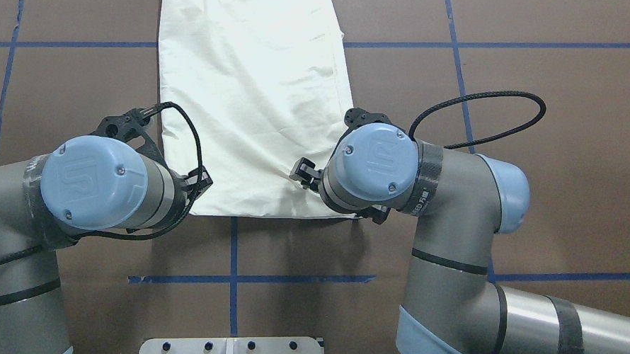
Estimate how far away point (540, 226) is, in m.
0.792
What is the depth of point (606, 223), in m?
0.794
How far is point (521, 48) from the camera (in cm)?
90.0
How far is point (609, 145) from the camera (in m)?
0.837
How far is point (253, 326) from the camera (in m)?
0.734
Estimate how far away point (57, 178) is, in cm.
40.0
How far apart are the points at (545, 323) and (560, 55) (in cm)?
59.0
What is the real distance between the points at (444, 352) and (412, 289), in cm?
6.2
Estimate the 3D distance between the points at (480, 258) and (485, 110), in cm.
43.6
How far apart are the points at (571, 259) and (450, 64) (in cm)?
36.5
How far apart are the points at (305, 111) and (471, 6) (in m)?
0.386
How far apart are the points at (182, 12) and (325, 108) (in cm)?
30.7
